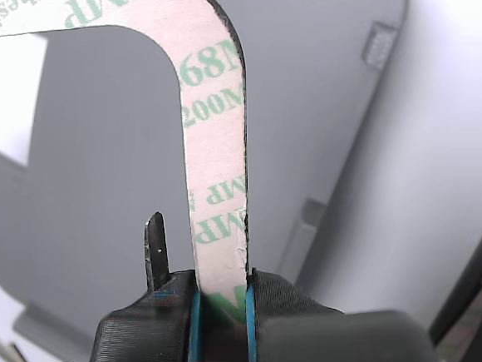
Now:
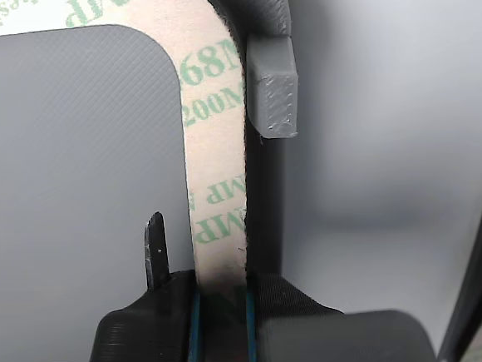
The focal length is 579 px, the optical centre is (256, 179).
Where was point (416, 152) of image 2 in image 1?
[449, 164]
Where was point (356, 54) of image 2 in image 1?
[432, 80]
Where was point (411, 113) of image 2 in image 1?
[454, 134]
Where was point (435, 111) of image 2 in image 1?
[470, 139]
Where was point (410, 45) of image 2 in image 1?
[467, 87]
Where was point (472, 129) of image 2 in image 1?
out of view
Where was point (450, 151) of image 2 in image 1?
[472, 173]
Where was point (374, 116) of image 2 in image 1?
[430, 126]
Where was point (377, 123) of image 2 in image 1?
[430, 132]
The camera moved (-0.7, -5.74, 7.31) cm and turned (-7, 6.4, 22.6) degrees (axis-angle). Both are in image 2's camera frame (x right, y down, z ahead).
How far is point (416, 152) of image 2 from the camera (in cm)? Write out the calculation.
In image 1: (449, 164)
Lens distortion: too large to triangulate
Depth ~ 18.5 cm
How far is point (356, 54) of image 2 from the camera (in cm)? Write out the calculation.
In image 1: (432, 80)
Lens distortion: too large to triangulate
Depth ~ 16.6 cm
